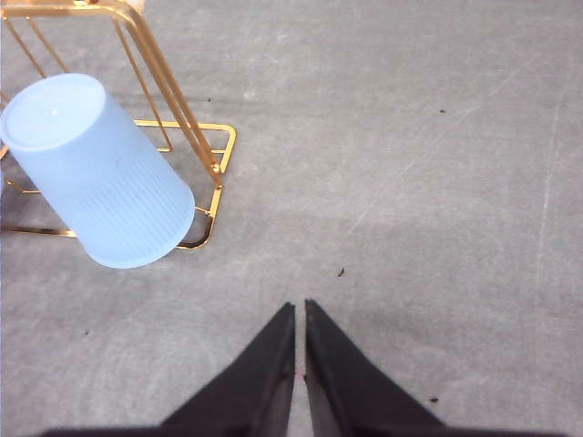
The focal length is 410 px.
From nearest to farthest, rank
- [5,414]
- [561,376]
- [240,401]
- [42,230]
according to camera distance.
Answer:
[240,401]
[561,376]
[5,414]
[42,230]

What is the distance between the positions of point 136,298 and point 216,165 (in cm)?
12.2

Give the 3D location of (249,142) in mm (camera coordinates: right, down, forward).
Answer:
(-47, -70, 383)

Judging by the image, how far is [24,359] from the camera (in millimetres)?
302

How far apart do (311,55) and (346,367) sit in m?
0.402

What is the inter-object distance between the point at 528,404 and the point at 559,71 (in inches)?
11.87

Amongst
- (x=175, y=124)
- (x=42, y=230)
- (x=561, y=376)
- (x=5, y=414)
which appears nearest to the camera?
(x=561, y=376)

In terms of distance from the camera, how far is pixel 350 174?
354 mm

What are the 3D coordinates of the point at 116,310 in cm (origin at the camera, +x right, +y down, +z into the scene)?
(-13.9, 7.1, 31.4)

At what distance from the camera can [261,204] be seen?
0.348 m

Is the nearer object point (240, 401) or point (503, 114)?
point (240, 401)

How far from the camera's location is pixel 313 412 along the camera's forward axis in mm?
99

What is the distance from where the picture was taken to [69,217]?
0.808 feet

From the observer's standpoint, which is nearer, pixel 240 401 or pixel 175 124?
pixel 240 401

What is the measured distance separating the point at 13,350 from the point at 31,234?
0.328 feet

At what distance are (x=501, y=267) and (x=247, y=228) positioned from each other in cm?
19.5

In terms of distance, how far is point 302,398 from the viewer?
0.271 m

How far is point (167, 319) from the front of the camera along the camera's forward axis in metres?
0.307

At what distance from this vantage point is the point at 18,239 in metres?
0.354

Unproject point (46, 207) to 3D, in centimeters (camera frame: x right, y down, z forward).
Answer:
(-22.6, -0.9, 36.9)

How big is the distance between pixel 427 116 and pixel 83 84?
280 mm

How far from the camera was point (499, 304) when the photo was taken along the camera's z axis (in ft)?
0.942

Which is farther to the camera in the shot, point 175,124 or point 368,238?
point 175,124
